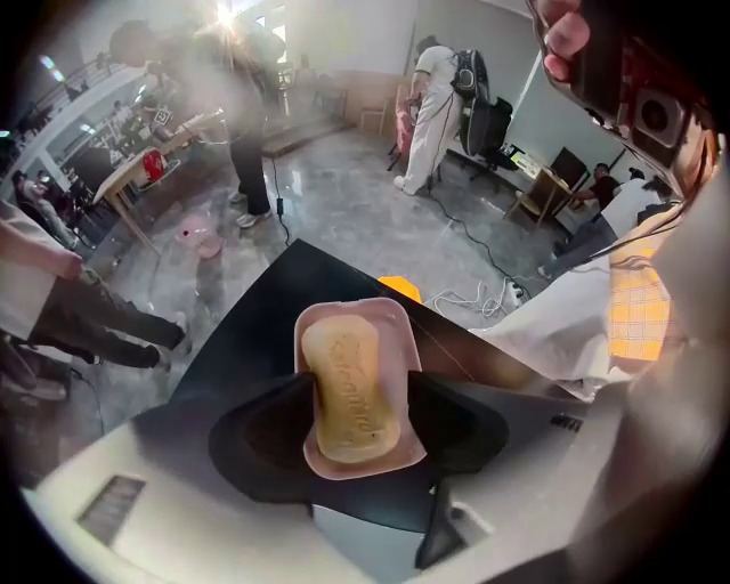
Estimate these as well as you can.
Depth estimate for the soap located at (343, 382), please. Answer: 8 cm
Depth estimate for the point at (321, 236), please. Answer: 119 cm
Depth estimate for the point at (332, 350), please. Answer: 9 cm
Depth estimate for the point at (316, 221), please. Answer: 126 cm
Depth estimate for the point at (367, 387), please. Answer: 8 cm
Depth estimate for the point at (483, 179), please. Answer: 213 cm
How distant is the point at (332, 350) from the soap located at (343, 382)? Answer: 2 cm
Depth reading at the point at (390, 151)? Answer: 210 cm
